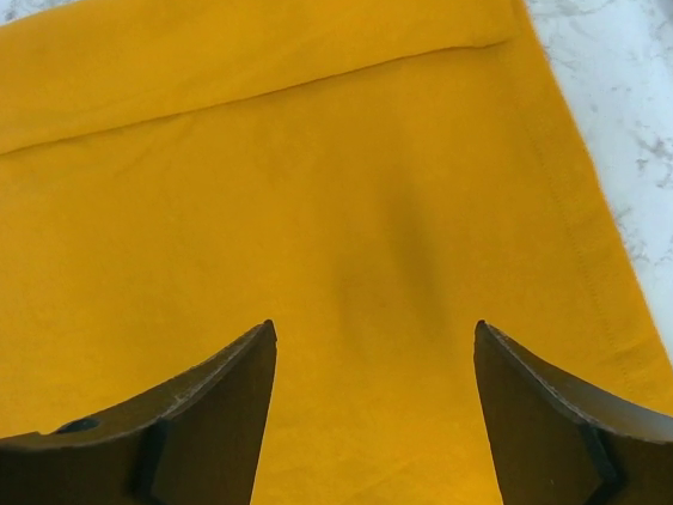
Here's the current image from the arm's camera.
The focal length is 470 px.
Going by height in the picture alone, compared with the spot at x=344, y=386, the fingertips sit higher.
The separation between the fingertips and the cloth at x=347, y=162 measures 0.10 meters.
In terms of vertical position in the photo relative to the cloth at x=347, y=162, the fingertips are further down.
